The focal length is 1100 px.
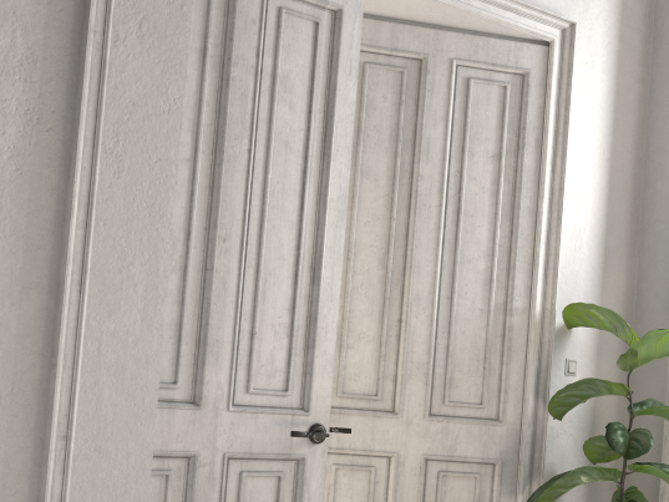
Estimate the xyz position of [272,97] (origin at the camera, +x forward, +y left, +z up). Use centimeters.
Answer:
(425, 24, 58)

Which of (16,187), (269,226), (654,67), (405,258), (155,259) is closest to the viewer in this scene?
(16,187)

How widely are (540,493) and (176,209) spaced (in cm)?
208

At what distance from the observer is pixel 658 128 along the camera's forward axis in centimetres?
550

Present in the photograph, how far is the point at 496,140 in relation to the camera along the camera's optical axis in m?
5.08

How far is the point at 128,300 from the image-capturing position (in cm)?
380

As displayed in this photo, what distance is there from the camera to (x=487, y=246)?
5027 mm

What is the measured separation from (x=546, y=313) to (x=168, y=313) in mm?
1910

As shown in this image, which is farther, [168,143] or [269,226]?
[269,226]

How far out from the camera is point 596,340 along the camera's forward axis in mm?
5280

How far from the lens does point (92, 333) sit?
3.71m

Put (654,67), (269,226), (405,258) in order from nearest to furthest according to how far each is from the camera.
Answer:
(269,226) < (405,258) < (654,67)

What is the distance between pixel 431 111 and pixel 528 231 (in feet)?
2.29

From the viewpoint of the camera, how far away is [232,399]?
161 inches

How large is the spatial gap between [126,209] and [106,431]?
766 mm

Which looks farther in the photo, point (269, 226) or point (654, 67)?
point (654, 67)

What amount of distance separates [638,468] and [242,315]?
1.91 m

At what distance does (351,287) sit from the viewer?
4856 millimetres

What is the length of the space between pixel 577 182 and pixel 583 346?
772 mm

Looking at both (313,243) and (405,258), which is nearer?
(313,243)

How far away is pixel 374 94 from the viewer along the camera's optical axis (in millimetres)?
4957

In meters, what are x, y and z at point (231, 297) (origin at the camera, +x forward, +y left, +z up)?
(4.08, 0.38, -0.17)

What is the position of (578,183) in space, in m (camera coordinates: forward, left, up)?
(5.24, -1.14, 0.31)
